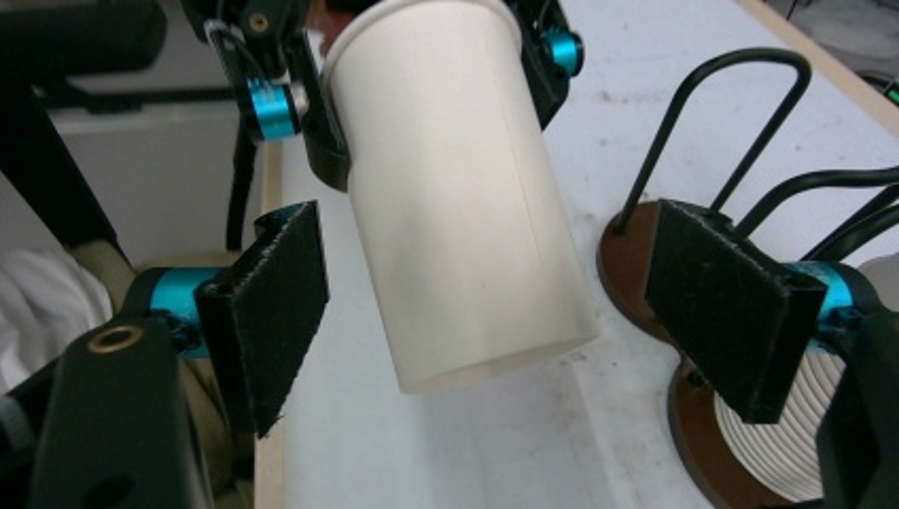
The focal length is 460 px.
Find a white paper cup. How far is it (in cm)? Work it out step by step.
Position in the image: (478, 281)
Edges: (355, 211), (548, 160)
Size in the image = sqrt((548 - 355)^2 + (211 - 160)^2) = 200 px
Physical size ≈ 5.2 cm
Depth = focal length * physical size / size in the image = 460 * 5.2 / 200 = 12.0 cm
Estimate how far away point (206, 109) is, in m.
1.33
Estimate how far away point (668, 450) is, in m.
0.23
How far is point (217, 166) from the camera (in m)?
1.20
